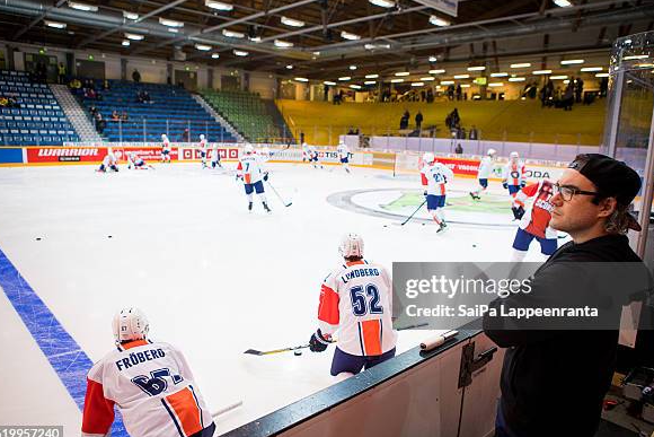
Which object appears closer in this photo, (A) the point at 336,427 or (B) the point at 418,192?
(A) the point at 336,427

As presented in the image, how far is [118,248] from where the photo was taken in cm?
680

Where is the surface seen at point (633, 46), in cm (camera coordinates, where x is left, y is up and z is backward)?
(-187, 104, -279)

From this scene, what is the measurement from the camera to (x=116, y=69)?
2798 centimetres

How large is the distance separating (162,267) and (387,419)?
197 inches

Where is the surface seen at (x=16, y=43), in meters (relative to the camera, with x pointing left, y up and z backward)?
(16.14, 9.08, -23.99)

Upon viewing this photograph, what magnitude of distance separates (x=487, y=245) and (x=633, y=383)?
553 centimetres

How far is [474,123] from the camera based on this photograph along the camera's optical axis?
86.5 ft

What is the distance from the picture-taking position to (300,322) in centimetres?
434

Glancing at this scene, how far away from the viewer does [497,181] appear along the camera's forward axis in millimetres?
18389

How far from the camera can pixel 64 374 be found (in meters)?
3.33

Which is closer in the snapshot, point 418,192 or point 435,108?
point 418,192

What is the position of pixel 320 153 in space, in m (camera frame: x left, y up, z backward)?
(0.33, 3.46, -24.32)

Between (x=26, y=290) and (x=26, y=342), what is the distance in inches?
56.3

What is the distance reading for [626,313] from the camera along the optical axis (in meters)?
2.38

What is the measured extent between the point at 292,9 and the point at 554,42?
1276 centimetres

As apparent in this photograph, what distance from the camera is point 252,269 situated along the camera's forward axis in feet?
19.6

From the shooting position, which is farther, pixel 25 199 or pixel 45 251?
pixel 25 199

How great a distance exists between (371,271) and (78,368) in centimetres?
233

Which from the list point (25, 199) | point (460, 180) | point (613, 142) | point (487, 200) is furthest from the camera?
point (460, 180)

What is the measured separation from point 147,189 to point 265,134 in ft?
47.3

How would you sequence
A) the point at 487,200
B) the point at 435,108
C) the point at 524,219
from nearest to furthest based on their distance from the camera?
the point at 524,219, the point at 487,200, the point at 435,108

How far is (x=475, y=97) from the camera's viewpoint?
31.5 metres
